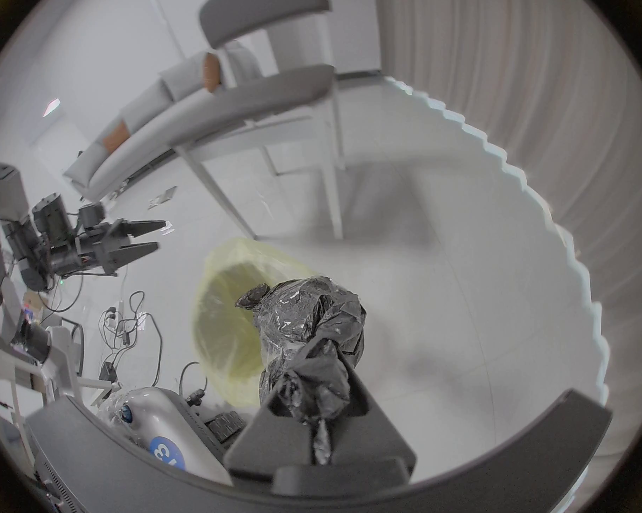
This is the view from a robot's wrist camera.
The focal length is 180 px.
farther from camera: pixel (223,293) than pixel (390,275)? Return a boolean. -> false
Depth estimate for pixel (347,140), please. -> 35.3 inches
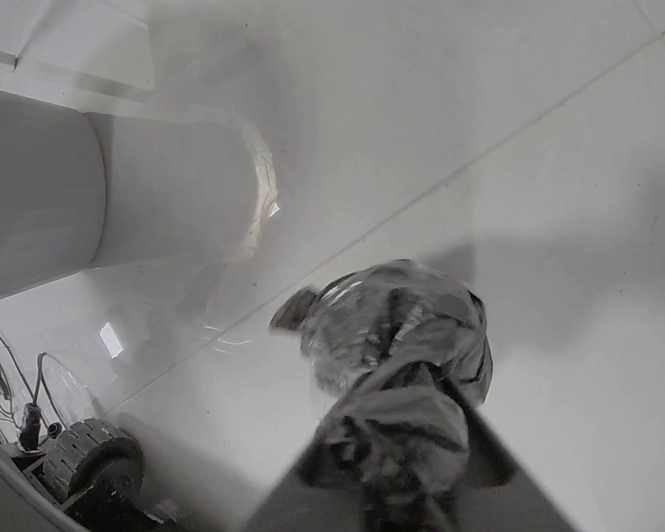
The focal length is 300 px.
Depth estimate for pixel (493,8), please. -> 5.3 inches
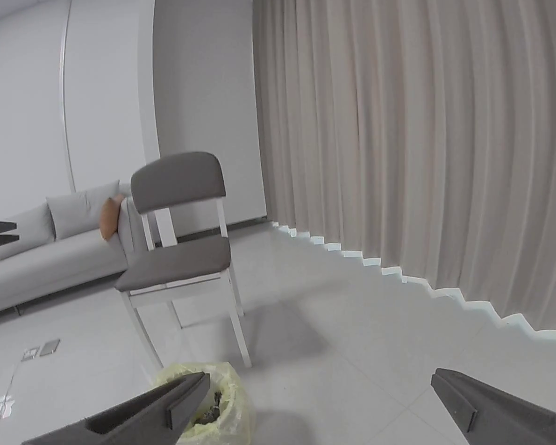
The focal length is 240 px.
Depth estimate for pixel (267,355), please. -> 35.0 inches
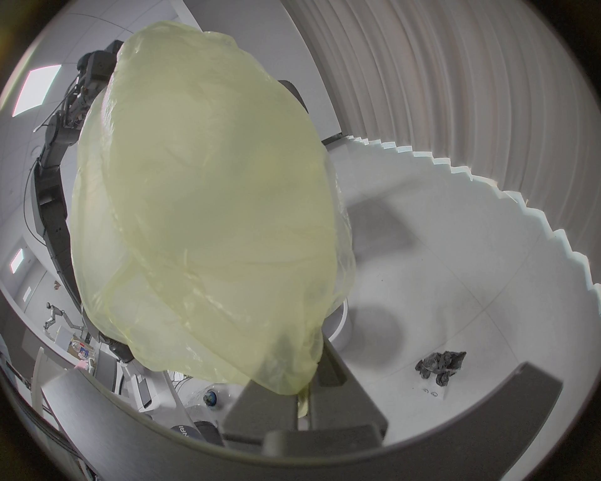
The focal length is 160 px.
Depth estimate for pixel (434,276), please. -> 20.0 inches
